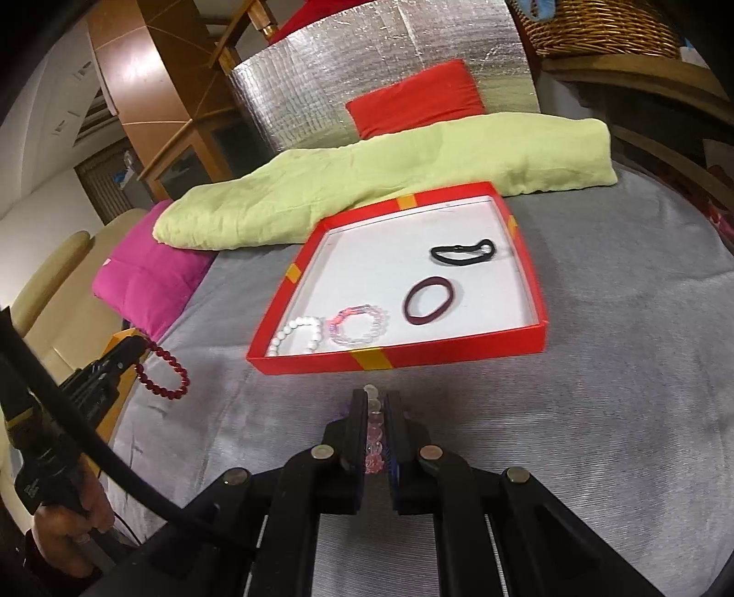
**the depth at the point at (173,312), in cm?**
Approx. 49.5 cm.

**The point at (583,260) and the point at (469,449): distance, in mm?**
Approx. 218 mm.

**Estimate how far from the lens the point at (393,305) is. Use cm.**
Approx. 26.6 cm.

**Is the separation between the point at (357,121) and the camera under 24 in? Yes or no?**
No.

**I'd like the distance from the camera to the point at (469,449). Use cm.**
Approx. 15.5 cm.

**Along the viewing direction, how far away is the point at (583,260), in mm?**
Approx. 221 mm.

